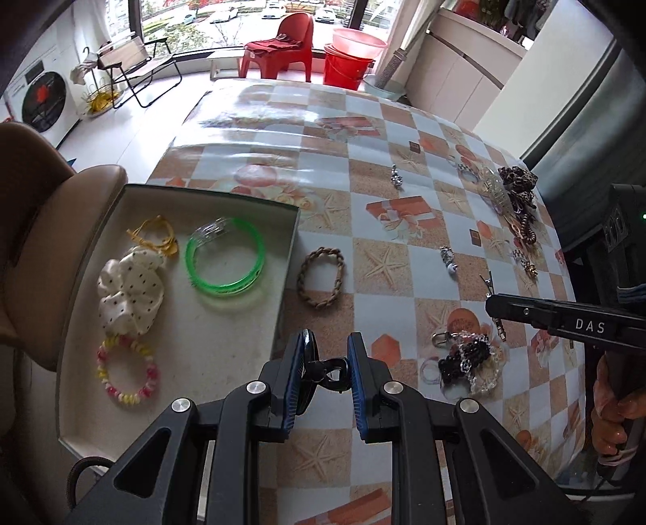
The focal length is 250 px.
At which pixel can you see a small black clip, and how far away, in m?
(329, 368), 0.121 m

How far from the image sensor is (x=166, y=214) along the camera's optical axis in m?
0.228

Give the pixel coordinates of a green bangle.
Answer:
[224,258]

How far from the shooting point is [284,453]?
0.567ft

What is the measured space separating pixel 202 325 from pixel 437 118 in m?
0.567

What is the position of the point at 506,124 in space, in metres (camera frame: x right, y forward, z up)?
(0.578, 0.528, 0.487)

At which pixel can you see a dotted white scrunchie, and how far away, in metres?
(129, 294), 0.164 metres

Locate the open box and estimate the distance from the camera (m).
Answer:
(242, 323), 0.207 m

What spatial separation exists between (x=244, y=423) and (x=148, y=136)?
5.236 ft

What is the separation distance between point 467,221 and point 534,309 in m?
0.218

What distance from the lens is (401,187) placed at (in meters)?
0.313

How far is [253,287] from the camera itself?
0.222 metres

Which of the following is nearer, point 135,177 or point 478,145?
point 478,145

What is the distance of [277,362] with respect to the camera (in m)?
0.099

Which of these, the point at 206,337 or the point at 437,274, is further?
the point at 437,274

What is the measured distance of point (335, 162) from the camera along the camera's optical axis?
0.307 metres

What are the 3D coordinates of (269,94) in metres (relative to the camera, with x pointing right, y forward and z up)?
(-0.100, 0.346, 0.321)

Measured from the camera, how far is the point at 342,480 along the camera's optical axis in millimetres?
169

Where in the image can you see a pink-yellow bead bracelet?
[127,373]

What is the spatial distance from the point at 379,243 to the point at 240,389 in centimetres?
22.5

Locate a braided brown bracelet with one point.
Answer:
(320, 277)

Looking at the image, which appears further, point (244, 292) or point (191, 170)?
point (191, 170)

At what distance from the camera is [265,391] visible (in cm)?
7.7
